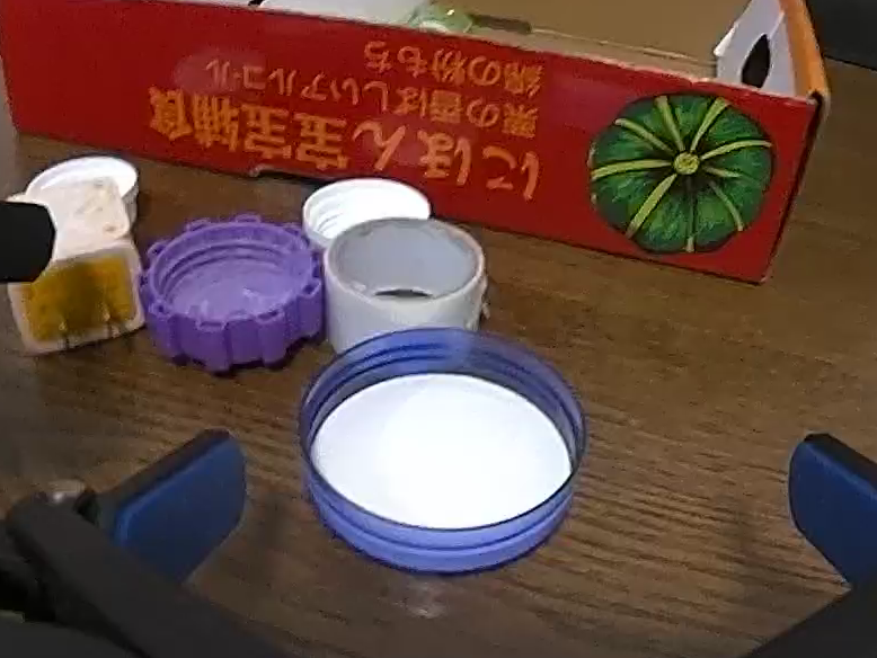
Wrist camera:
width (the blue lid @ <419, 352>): 6.9 cm
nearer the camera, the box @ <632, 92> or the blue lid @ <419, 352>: the blue lid
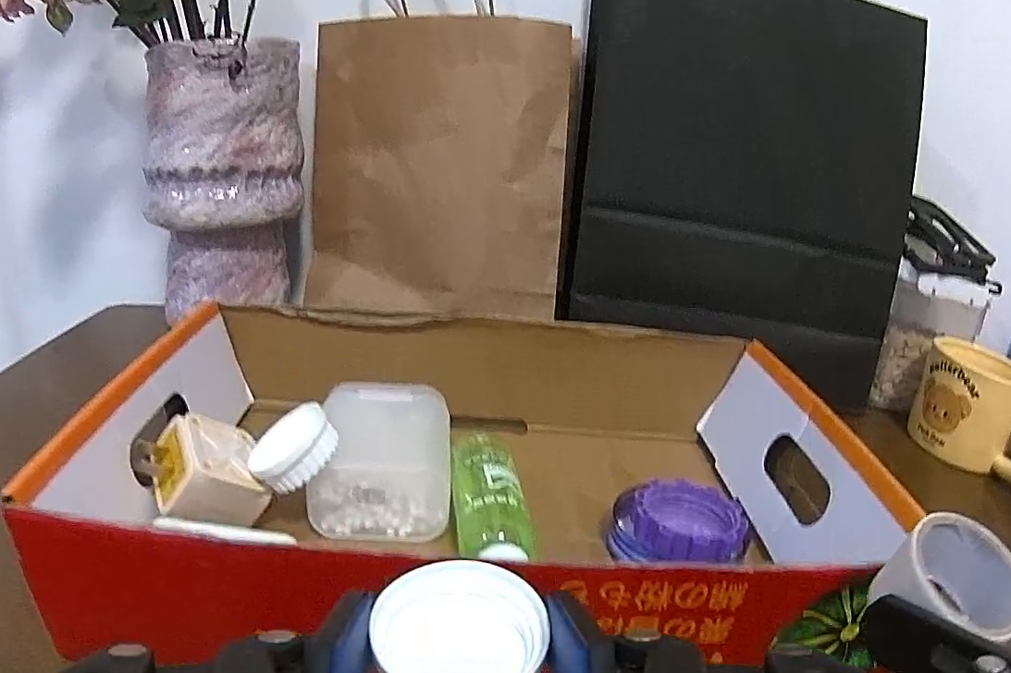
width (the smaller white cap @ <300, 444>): 3.9 cm
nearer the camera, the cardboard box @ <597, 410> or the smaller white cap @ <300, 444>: the smaller white cap
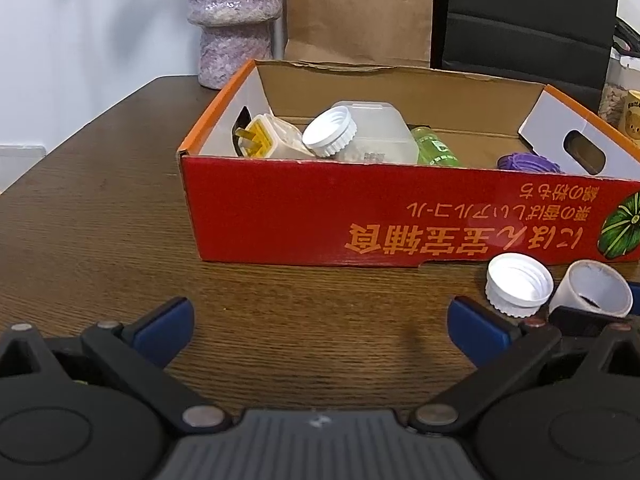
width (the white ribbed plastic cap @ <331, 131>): 3.9 cm
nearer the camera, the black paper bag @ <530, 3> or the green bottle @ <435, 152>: the green bottle
